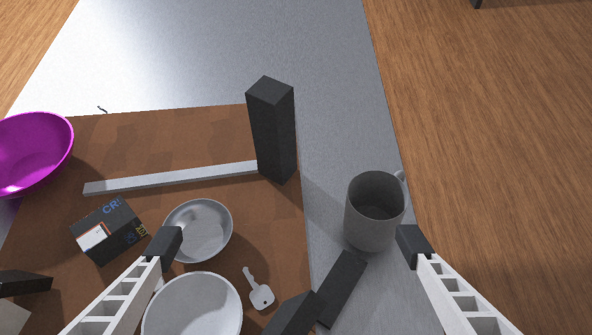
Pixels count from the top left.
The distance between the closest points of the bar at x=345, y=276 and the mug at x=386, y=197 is 1.6 cm.
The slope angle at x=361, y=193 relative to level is 90°.
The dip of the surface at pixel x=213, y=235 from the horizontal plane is 0°.
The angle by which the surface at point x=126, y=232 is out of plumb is 0°.
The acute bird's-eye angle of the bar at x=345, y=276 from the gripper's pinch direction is 55°.
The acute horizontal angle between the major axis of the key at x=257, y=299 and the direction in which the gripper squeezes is 58°.
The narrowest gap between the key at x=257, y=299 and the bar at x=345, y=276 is 3.9 cm.
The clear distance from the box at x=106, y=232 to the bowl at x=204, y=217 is 2.7 cm.
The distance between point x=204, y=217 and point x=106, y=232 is 12.1 cm.
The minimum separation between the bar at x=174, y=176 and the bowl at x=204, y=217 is 5.5 cm.
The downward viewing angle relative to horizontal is 52°.
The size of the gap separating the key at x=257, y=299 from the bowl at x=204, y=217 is 3.3 cm.
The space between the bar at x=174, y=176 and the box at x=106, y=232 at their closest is 3.9 cm.
